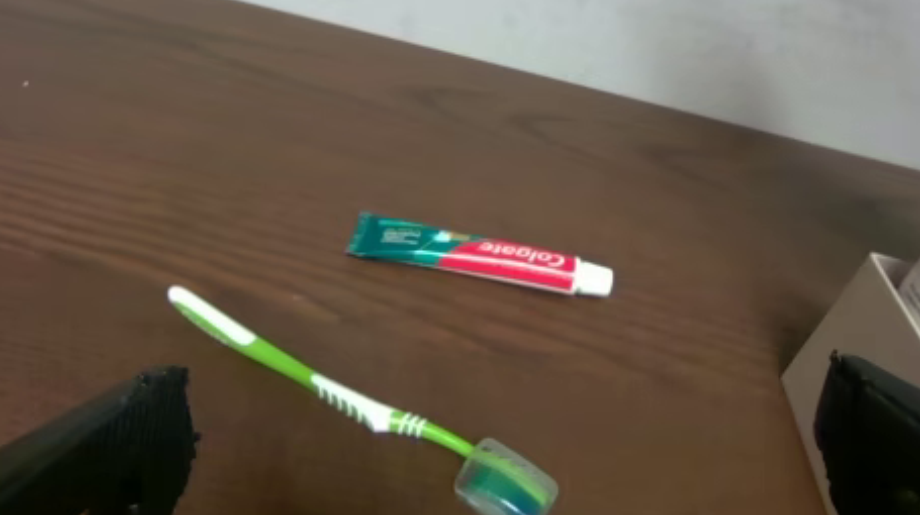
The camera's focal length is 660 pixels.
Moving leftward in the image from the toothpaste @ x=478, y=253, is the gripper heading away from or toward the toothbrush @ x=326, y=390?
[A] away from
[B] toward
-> [B]
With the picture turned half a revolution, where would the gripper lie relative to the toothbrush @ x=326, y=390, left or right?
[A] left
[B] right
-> [A]
